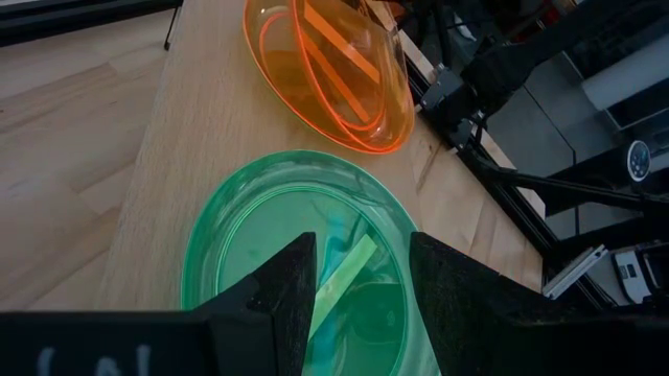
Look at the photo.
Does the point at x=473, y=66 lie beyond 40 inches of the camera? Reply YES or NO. NO.
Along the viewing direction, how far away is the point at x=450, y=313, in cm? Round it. About 8 centimetres.
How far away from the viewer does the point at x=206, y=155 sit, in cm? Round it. About 17 centimetres.
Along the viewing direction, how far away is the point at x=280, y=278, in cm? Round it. About 7 centimetres.
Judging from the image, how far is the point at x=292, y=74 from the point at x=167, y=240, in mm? About 142 millimetres.
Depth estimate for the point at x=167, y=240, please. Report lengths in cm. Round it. About 15 centimetres.
